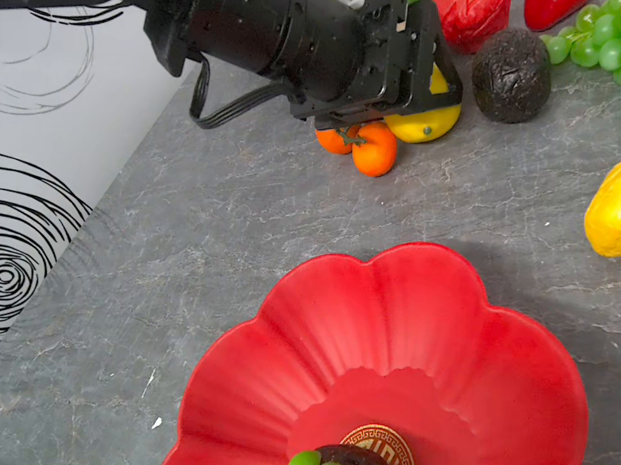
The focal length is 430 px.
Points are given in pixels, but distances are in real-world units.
**Question:** how far away is point (285,61) from point (594,287)
A rough figure will do.
**Answer:** 219mm

**Question:** Who's closer to the camera, point (335,379) or point (594,287)?
**Answer:** point (594,287)

**Question:** Which sits closer to the camera, point (570,106) or point (118,332), in this frame?
**Answer:** point (570,106)

**Question:** Please compare point (285,61) and point (50,454) and say which is nearer to the camera.
**Answer:** point (285,61)

**Question:** i need the depth for point (605,271)
A rough figure will do.
**Answer:** 232mm

**Question:** Measure how far point (50,454) and point (335,379) are from each other. A rough figure will do.
**Answer:** 312mm

